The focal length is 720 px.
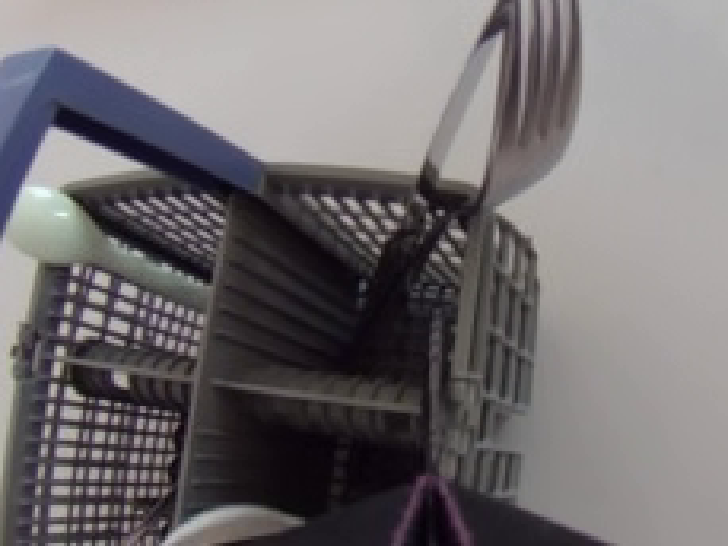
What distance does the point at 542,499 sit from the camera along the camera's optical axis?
0.268m

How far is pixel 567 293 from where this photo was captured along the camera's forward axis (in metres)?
0.286

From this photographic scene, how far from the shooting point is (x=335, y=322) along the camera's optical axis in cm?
25.5

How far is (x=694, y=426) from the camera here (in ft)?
0.837

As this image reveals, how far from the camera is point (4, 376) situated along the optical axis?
381mm

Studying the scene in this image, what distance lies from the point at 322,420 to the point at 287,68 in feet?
0.722

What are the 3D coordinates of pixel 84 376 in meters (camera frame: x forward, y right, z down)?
(0.235, -0.097, 0.035)

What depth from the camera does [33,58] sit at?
0.420 ft

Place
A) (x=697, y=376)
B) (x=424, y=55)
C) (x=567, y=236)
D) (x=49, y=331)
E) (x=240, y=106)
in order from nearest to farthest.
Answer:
1. (x=49, y=331)
2. (x=697, y=376)
3. (x=567, y=236)
4. (x=424, y=55)
5. (x=240, y=106)

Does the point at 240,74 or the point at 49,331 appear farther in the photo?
the point at 240,74

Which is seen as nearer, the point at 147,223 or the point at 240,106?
the point at 147,223

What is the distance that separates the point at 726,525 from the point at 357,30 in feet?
0.947

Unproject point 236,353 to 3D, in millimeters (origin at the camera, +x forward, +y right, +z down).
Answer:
(211, -38, 24)

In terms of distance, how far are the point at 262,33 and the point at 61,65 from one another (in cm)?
26.1

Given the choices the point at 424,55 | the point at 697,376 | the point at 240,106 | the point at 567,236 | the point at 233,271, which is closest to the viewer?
the point at 233,271

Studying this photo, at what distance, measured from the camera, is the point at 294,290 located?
9.18 inches

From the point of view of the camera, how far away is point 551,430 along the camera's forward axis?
274 millimetres

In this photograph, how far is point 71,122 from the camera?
0.140 m

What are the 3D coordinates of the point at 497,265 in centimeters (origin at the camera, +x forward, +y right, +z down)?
(19.0, 3.6, -0.2)

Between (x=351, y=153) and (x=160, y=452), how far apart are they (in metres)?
0.160

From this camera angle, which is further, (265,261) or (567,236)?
(567,236)

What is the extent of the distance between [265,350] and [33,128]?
0.114 meters

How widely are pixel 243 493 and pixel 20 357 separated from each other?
0.092 meters
